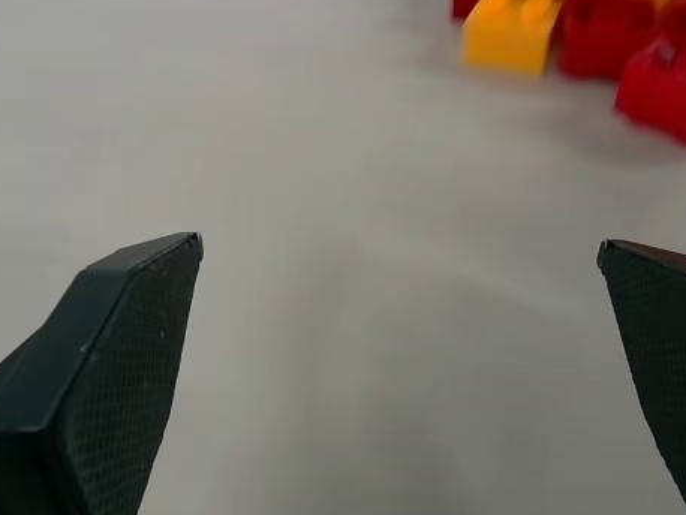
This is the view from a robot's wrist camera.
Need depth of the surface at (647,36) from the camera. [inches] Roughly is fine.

about 8 in

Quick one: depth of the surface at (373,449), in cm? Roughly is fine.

about 12 cm

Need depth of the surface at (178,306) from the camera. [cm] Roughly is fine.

about 9 cm

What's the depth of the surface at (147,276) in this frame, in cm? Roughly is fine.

about 8 cm

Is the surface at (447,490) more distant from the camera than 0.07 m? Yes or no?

yes

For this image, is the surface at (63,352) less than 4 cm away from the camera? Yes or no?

no

